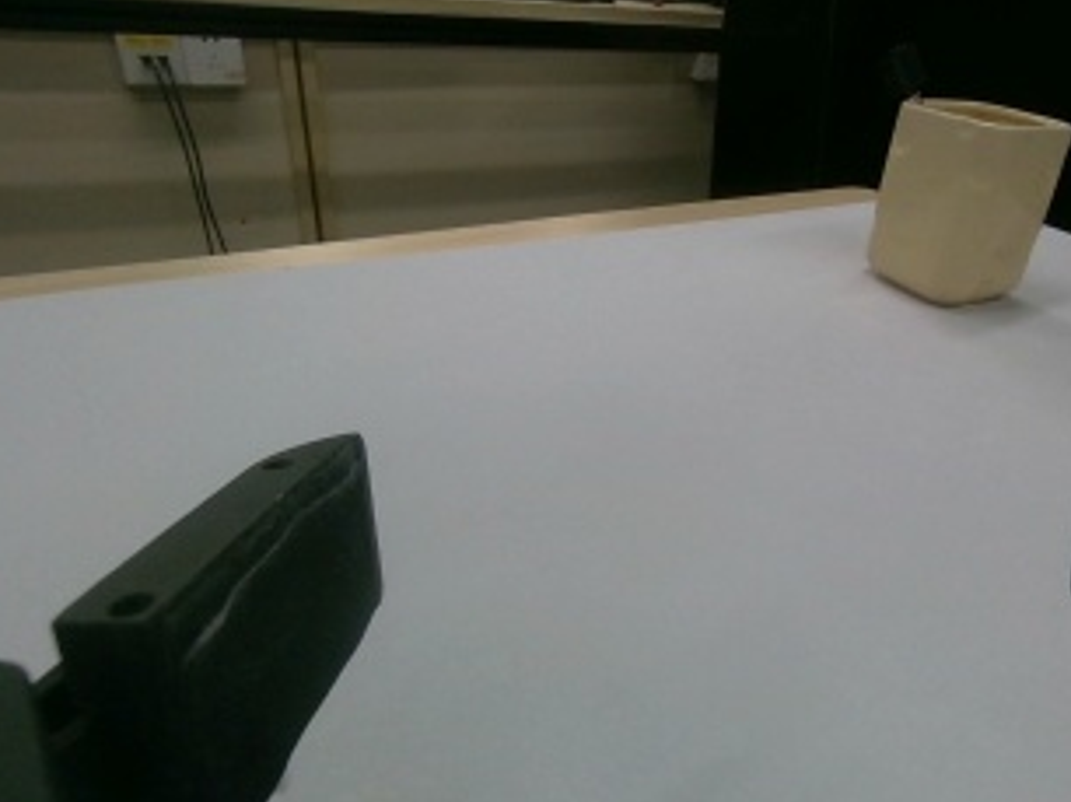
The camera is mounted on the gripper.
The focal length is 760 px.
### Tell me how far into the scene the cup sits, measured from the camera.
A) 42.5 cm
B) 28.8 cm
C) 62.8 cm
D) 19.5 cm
A

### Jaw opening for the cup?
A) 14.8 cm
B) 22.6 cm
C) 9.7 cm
C

